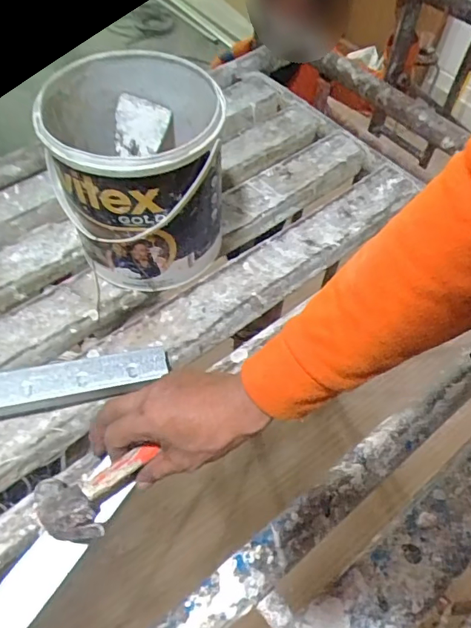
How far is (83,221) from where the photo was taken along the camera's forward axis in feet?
1.658

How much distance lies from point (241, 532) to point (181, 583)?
31.3 cm

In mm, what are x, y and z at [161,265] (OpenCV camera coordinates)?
(-83, -55, 544)

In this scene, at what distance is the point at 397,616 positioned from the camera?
397 millimetres

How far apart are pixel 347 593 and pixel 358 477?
0.097m

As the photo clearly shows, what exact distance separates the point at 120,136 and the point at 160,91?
0.072 meters

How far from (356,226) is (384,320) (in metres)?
0.348

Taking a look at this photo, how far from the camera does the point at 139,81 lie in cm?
55.1

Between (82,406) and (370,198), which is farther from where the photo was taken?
(370,198)

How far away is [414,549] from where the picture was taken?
16.72 inches

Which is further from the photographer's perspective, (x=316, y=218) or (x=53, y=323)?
(x=316, y=218)

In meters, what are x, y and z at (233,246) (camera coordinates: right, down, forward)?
(-0.003, -0.092, 0.656)

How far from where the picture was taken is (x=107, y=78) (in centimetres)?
53.7

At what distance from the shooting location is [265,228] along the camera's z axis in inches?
26.53

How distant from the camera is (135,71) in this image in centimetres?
54.1

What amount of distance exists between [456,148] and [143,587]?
1922 mm

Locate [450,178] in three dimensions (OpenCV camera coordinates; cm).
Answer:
(13.1, -8.3, 29.3)

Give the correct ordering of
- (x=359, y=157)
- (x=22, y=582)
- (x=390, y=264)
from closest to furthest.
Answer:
(x=390, y=264)
(x=22, y=582)
(x=359, y=157)

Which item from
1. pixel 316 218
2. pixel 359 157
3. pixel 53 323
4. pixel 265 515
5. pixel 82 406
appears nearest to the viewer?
pixel 82 406

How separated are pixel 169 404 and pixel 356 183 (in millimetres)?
465

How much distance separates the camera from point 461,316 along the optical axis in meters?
0.322

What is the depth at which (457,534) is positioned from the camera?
1.421 ft
